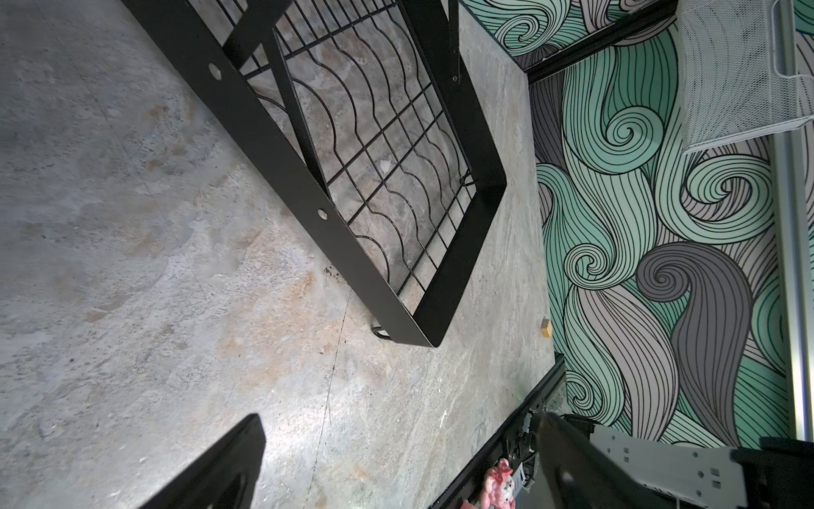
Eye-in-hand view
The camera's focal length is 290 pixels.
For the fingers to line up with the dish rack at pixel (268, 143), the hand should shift 8.2 centimeters left.
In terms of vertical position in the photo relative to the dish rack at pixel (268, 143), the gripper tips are further down.
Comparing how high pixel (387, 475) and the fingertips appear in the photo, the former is lower.
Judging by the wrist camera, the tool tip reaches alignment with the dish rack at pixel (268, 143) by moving up.
